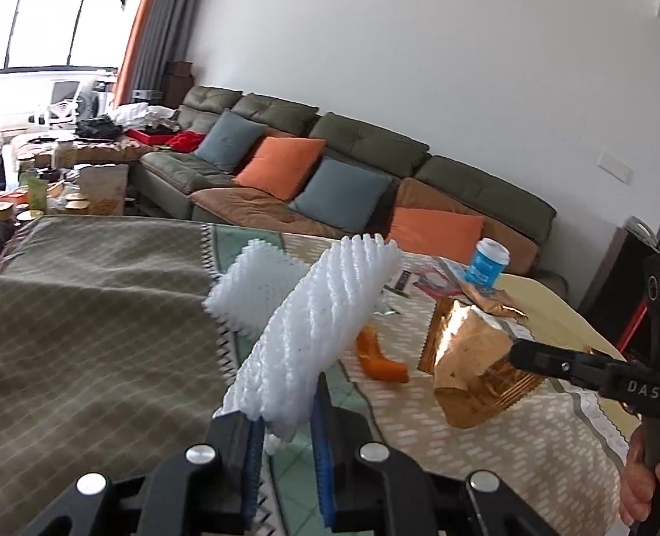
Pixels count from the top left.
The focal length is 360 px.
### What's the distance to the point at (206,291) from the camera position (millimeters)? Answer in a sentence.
In this image, the depth of the point at (206,291) is roughly 291 millimeters.

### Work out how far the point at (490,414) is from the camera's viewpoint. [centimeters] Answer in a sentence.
The point at (490,414) sits 22.2 centimeters from the camera.

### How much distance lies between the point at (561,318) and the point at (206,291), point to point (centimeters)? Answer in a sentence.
Going straight from the point at (561,318) to the point at (206,291) covers 62.0 centimeters.

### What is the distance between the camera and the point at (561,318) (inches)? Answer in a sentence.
The point at (561,318) is at a depth of 22.7 inches.

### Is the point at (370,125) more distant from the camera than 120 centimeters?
yes

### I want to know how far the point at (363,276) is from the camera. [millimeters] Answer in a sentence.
The point at (363,276) has a depth from the camera of 143 millimeters.

